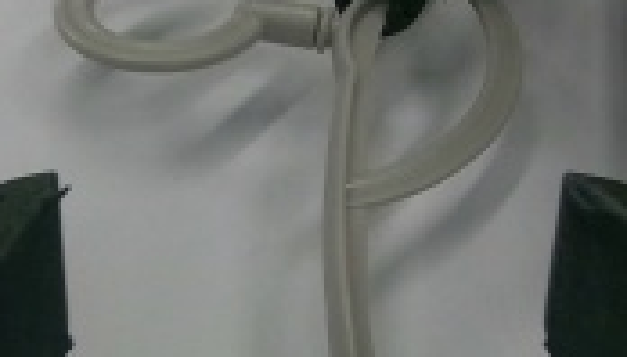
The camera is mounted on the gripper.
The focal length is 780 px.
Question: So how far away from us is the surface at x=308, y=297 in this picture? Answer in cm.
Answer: 20.0

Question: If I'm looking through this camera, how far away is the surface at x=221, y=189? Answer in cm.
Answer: 22.2

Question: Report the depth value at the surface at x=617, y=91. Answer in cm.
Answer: 26.5

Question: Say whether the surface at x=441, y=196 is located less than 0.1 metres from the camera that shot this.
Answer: nope

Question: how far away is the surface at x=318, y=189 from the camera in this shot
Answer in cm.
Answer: 22.5

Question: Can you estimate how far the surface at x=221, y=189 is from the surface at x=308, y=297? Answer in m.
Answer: 0.043

